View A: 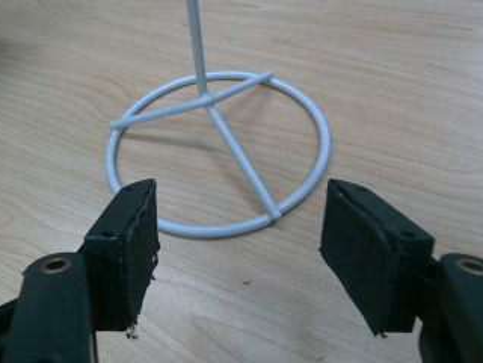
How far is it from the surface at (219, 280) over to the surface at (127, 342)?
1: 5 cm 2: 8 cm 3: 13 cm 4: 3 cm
1
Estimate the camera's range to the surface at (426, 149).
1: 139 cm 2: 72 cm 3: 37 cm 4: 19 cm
4
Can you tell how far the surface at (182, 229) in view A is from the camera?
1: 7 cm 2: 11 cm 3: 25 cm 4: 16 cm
4
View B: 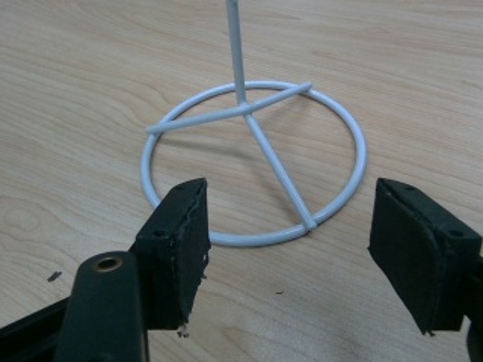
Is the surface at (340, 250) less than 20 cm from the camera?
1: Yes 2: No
1
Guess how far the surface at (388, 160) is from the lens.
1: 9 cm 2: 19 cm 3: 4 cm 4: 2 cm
2
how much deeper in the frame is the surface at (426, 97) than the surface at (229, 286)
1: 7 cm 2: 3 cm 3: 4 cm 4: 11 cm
1
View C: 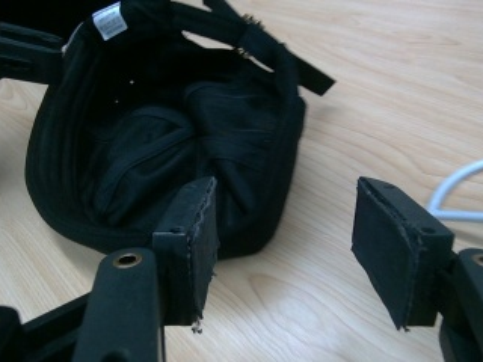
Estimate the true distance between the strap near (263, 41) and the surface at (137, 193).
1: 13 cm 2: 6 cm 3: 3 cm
1
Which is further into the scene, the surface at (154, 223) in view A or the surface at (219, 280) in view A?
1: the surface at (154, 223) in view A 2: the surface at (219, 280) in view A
2
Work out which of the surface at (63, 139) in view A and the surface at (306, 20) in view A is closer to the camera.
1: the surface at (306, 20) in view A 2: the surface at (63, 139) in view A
2
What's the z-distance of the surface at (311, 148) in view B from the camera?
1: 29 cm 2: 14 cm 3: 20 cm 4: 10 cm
3
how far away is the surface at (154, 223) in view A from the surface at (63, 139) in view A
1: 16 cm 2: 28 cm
1
